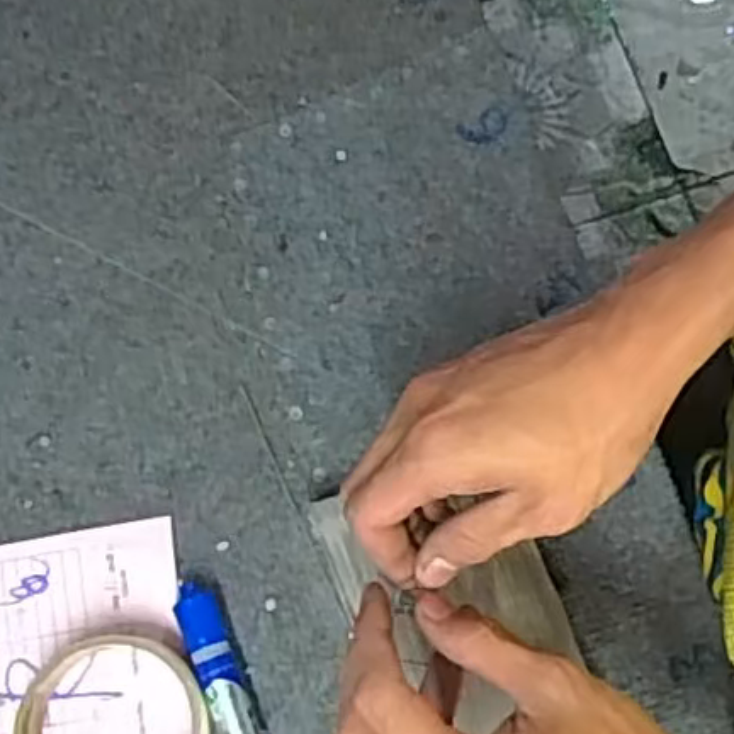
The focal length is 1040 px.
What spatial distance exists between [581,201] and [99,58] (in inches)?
42.70

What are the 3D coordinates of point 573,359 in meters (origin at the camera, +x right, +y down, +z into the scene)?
(0.073, -0.003, 0.361)

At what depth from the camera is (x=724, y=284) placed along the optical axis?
0.352 meters

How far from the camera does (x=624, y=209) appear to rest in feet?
5.105

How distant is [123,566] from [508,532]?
223 millimetres

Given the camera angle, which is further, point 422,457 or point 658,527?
point 658,527

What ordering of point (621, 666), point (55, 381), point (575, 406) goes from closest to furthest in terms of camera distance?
point (575, 406) < point (621, 666) < point (55, 381)

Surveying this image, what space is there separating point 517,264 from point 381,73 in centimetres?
13.3

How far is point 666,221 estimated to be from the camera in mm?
1527

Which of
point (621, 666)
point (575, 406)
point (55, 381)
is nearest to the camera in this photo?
point (575, 406)

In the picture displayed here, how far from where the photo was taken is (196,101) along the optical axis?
1.903ft

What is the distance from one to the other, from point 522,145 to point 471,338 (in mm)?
113

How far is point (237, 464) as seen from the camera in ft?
1.731

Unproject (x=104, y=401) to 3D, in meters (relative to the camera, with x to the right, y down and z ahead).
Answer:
(-0.133, 0.018, 0.541)

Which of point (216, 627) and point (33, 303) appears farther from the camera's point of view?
point (33, 303)

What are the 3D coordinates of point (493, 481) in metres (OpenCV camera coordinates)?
(0.045, 0.040, 0.362)

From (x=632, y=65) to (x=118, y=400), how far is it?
4.269ft

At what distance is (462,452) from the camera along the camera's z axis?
354mm

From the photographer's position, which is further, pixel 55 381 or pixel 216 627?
pixel 55 381

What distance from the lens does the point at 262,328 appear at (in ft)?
1.789

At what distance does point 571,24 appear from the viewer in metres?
1.620

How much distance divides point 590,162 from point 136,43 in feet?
3.618

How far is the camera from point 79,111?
582mm
